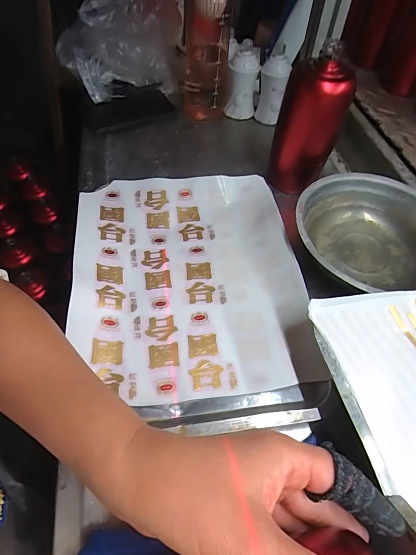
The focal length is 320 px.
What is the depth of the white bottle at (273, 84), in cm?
57.8
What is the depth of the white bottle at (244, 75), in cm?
58.8
